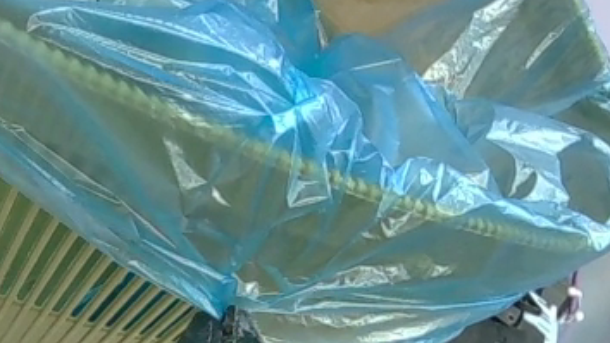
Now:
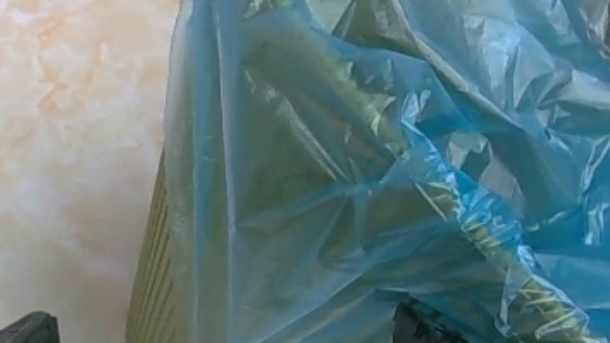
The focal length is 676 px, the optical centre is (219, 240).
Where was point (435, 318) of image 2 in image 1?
moved
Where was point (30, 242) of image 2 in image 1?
out of view
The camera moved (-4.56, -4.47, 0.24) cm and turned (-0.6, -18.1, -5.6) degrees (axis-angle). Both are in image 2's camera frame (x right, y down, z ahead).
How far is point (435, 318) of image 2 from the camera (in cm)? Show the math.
In image 1: it moved, so can't triangulate
Depth ≈ 13.4 cm
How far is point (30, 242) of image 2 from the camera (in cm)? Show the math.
In image 1: out of view, so can't triangulate
Depth ≈ 41.4 cm
